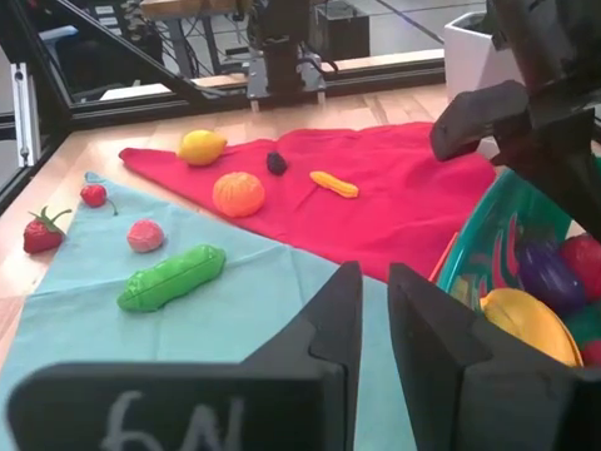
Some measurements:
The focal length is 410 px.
Input: If the lemon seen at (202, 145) were pushed to the green cucumber, would it move closer to the viewer or farther from the viewer?
Output: closer
Input: To bring the green cucumber over to the lemon, does the robot need to move it down or up in the image?
Output: up
Input: The gripper's maximum opening is 90 millimetres. Is the lemon narrow enough to go between the fingers? Return a boolean.
Output: true
Input: To sit in the horizontal centre of the image, should the green cucumber move right or left?
Output: right
